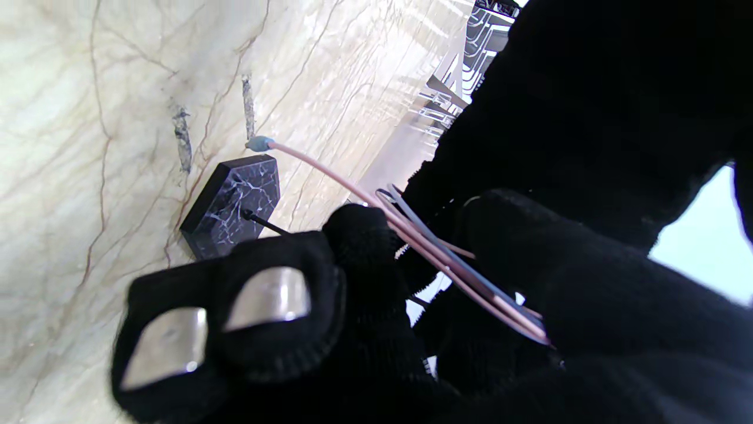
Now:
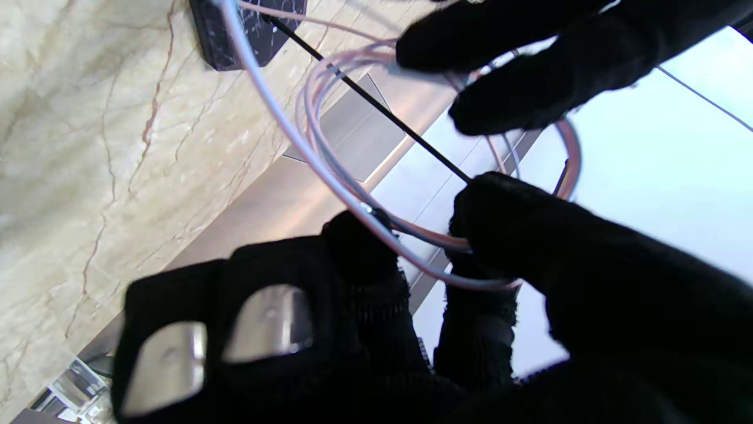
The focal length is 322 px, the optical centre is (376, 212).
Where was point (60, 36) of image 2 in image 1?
[73, 306]
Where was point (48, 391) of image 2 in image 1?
out of view
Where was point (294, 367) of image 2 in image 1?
on the gripper
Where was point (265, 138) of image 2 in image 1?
hidden
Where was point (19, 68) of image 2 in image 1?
[38, 344]
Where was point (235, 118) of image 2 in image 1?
hidden
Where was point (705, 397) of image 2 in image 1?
on the gripper
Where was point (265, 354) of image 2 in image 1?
on the gripper
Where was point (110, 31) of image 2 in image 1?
[115, 283]
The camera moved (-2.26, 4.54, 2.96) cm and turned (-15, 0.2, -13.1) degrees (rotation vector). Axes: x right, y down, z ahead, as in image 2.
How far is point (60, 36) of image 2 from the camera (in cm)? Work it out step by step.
Same point in image 1: (73, 306)
Lens distortion: small
Corrected for the turn = (73, 306) rotated by (15, -0.2, 13.1) degrees = (71, 150)
Shift in y = 150 − 36 = 114 px
Pixels from centre = 150 − 212 = -62 px
Depth = (focal length × move down − pixels from centre × move ahead) ÷ shift = (322 × 4.54 − (-62) × 2.96) ÷ 114 = (1461.88 − (-183.52)) ÷ 114 = 1645.4 ÷ 114 = 14.4 cm
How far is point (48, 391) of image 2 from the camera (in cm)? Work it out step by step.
Same point in image 1: out of view, so can't triangulate
Estimated depth ≈ 38.4 cm
